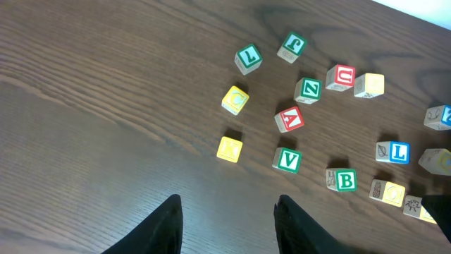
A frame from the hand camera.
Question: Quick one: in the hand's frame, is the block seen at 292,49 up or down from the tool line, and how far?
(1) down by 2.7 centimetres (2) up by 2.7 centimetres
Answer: 2

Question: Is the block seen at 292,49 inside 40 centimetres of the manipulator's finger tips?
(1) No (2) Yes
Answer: 2

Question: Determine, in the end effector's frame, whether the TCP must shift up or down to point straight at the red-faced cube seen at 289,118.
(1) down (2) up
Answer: 1

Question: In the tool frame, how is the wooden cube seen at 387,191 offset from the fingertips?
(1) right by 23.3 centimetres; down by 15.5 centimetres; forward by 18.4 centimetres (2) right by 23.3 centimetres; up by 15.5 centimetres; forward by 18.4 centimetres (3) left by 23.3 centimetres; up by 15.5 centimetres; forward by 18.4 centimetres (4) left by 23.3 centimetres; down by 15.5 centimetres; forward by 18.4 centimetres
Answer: 1

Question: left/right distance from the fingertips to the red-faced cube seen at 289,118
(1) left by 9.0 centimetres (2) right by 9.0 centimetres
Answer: 2

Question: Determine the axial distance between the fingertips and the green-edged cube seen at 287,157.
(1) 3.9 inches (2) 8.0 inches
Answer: 2

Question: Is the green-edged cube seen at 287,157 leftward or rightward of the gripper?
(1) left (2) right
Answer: 2

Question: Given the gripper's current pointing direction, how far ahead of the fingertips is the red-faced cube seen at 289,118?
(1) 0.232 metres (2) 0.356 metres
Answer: 1

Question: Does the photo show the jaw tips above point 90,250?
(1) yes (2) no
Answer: 1

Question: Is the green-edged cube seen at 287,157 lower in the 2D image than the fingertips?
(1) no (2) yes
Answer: 1

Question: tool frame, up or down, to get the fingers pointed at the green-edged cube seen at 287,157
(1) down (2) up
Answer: 1

